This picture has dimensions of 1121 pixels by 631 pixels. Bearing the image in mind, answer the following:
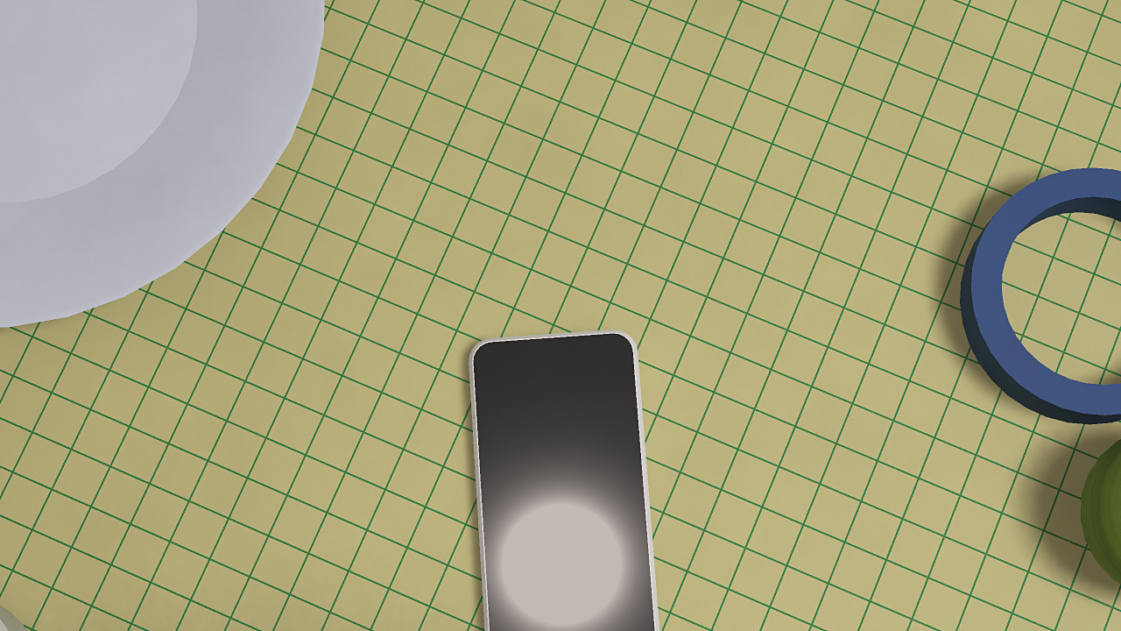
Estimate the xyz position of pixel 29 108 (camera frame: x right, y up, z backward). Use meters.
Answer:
(-0.222, 0.087, -0.802)

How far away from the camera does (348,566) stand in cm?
76.4

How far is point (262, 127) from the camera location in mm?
783

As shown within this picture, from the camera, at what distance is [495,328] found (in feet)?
2.568

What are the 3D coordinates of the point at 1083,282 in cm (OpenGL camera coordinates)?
(21.4, 1.3, -78.2)

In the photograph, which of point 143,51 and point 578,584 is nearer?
point 578,584

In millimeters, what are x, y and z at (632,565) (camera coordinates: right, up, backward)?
(28, -98, -754)

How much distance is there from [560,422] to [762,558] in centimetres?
9.7

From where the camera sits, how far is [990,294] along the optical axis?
29.80 inches

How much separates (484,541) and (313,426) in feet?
0.280

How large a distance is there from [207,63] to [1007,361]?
349 millimetres

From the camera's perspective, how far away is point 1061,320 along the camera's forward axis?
779 mm

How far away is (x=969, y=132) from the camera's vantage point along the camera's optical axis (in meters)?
0.796

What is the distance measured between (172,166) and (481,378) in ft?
0.510

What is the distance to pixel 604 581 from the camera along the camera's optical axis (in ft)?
2.469

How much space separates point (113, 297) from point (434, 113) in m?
0.152

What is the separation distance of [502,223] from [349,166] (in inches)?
2.70

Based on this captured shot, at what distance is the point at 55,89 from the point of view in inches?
31.62

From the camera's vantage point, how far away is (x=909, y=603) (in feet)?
2.482
